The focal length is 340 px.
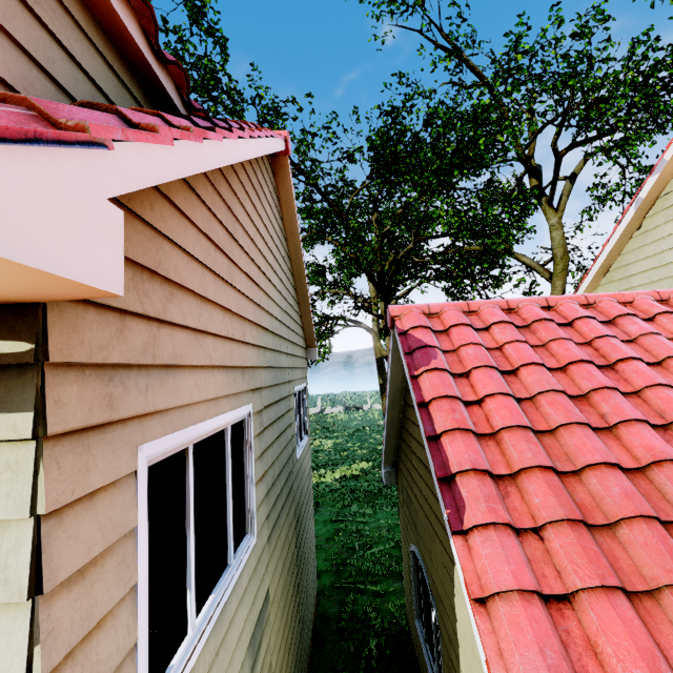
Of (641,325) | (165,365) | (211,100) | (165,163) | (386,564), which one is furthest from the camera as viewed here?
(211,100)

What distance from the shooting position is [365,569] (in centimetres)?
972

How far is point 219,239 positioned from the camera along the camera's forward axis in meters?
2.87

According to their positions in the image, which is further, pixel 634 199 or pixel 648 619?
pixel 634 199

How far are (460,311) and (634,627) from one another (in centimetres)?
351

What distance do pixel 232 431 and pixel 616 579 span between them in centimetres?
305

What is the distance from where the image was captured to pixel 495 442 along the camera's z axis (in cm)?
319

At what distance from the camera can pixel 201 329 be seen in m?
2.41

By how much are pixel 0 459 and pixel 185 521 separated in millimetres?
1304

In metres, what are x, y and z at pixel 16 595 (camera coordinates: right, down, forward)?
(-1.00, 0.81, 1.05)

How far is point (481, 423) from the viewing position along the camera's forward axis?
336 centimetres

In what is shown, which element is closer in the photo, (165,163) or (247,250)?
(165,163)

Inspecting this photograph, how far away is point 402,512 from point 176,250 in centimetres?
701

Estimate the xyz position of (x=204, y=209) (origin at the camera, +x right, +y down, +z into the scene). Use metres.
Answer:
(-1.02, -0.98, 2.61)

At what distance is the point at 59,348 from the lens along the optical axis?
3.93ft

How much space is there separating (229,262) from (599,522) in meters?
3.73

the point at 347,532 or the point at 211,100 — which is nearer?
the point at 347,532

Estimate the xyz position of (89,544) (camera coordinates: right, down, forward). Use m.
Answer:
(-0.94, 0.79, 1.29)

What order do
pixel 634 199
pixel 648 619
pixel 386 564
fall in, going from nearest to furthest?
pixel 648 619, pixel 634 199, pixel 386 564

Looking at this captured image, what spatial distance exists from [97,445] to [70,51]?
2.22m

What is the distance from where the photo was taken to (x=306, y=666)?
6.16 m

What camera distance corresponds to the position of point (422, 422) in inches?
135

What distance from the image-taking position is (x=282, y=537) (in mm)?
4742
